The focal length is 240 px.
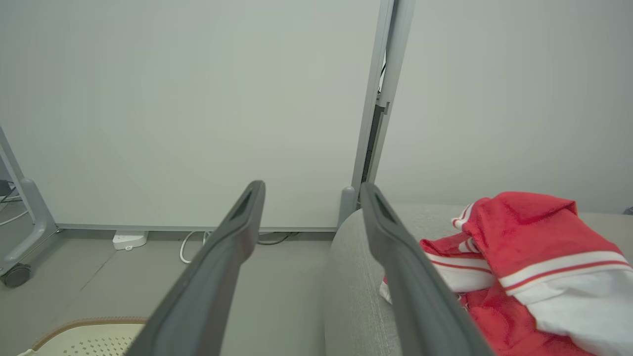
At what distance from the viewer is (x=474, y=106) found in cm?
64.6

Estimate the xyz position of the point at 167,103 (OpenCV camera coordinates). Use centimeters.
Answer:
(-36.3, -17.9, 58.7)

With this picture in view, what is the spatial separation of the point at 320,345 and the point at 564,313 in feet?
1.662

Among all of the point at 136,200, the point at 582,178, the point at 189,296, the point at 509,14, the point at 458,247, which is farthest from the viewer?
the point at 582,178

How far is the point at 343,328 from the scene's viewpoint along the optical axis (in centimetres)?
33.1

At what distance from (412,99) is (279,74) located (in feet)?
1.141

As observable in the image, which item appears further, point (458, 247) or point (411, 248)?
point (458, 247)

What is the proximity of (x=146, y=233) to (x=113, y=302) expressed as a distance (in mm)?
243

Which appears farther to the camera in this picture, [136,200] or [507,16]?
[136,200]

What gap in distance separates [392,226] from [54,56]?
81.3 cm

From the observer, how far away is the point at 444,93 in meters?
0.624

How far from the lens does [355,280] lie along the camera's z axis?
350 millimetres

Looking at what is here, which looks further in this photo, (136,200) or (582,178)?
(582,178)

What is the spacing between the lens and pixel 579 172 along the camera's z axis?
779mm

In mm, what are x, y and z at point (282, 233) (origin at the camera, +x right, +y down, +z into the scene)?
(-120, 212, 889)

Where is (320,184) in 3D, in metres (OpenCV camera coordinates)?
(0.018, 0.028, 0.735)

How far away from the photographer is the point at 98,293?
620 millimetres

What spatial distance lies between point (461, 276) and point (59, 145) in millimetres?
935

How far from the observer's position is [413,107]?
63.8 cm

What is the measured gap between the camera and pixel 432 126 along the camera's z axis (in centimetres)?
66.8

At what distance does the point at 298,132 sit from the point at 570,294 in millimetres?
571

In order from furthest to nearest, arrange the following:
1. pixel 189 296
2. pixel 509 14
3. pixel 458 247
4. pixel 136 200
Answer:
pixel 136 200
pixel 509 14
pixel 458 247
pixel 189 296

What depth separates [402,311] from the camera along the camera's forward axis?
0.066m
